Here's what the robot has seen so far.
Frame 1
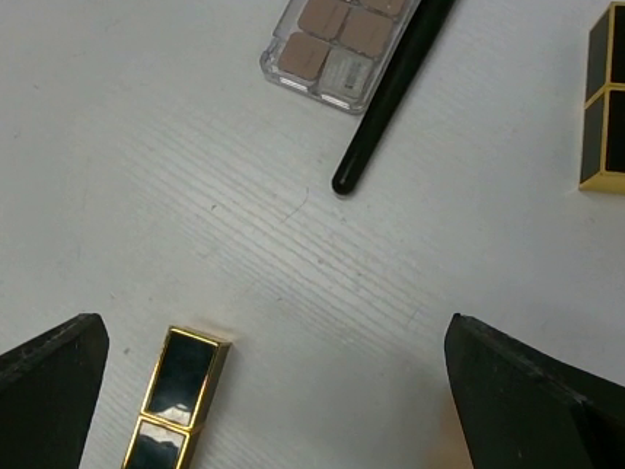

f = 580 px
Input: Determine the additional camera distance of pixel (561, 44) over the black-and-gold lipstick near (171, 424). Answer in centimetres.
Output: 4.3
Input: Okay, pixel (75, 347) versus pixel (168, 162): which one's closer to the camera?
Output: pixel (75, 347)
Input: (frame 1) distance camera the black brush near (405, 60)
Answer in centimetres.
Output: 25.3
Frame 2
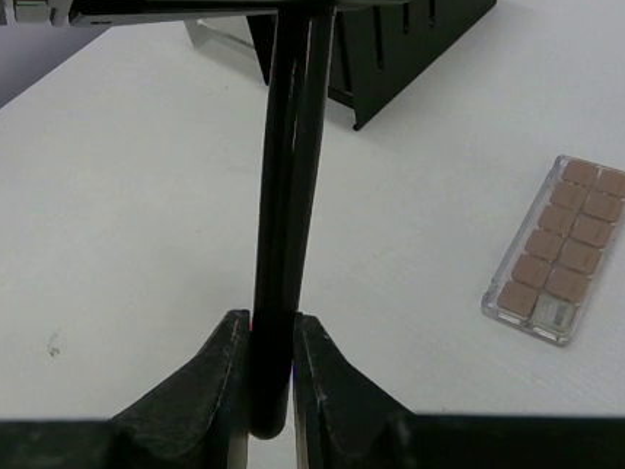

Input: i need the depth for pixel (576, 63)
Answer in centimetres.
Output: 45.8
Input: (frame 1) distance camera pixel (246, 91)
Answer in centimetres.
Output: 26.4
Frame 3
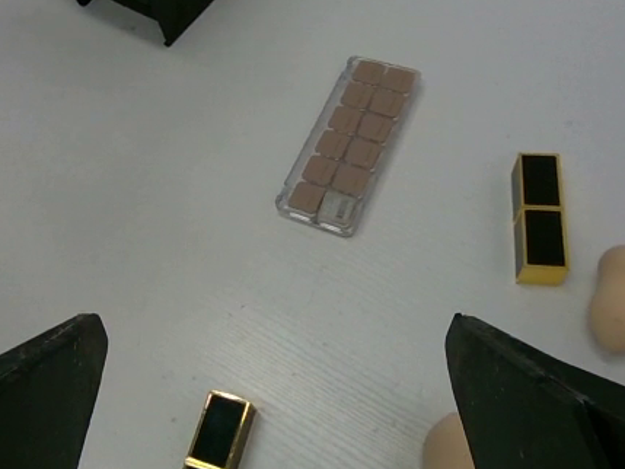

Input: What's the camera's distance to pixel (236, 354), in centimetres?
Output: 32.4
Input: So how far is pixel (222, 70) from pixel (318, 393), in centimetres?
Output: 24.7
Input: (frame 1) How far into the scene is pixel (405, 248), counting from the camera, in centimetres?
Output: 24.7
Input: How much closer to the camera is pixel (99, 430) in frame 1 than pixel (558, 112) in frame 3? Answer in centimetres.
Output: 13.9
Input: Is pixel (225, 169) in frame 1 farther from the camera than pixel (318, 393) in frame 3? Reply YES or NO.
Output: NO
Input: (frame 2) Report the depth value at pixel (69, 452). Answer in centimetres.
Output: 3.2
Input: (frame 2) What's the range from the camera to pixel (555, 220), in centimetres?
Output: 36.5
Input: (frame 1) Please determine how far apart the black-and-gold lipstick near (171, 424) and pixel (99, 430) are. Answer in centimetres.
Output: 4.4
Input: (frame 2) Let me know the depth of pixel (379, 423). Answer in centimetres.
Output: 7.8
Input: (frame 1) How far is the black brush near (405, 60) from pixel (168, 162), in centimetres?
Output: 11.4
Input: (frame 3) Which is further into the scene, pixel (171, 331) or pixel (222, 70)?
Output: pixel (222, 70)
